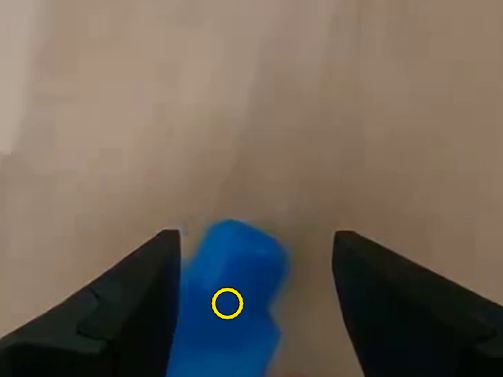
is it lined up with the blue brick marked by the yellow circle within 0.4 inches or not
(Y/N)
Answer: N
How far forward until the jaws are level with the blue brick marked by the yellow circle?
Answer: ~0.5 inches
